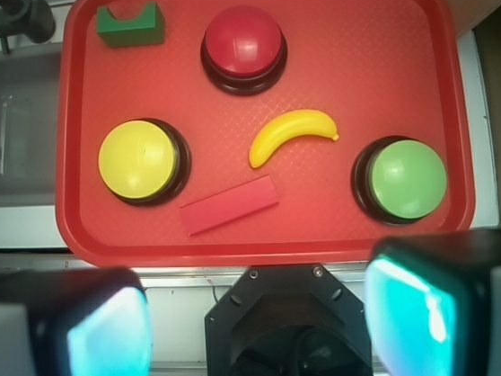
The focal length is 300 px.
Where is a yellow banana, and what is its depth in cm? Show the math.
Location: (289, 133)
Opposite edges: (251, 147), (332, 119)
Size in the image = √((332 - 251)² + (147 - 119)²) = 86 px
True size ≈ 8.2 cm
Distance = focal length × true size / size in the image = 300 × 8.2 / 86 = 28.6 cm
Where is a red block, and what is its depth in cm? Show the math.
Location: (228, 204)
Opposite edges: (183, 223), (274, 188)
Size in the image = √((274 - 183)² + (223 - 188)²) = 97 px
True size ≈ 9.0 cm
Distance = focal length × true size / size in the image = 300 × 9.0 / 97 = 27.8 cm
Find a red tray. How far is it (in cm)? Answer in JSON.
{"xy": [258, 237], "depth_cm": 28.5}
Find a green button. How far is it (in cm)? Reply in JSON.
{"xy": [406, 179], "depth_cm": 25.7}
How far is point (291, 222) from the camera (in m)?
0.287
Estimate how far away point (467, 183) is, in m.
0.275
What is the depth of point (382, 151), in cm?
26.1
